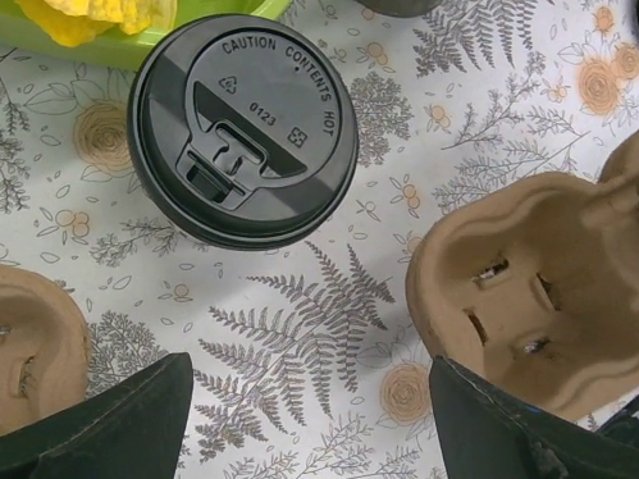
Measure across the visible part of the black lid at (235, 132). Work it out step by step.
Physical span ≈ 8.5 cm
Edge pixels: (128, 132), (356, 132)
Apparent span = 356 - 128 = 228 px
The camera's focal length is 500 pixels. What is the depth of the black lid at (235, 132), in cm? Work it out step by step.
Depth = focal length × physical span / apparent span = 500 × 8.5 / 228 = 18.6 cm
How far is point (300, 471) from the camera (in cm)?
30.9
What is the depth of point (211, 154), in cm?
17.9
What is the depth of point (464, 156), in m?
0.352
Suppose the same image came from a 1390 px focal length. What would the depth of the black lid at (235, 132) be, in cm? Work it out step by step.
Depth = focal length × physical span / apparent span = 1390 × 8.5 / 228 = 51.8 cm
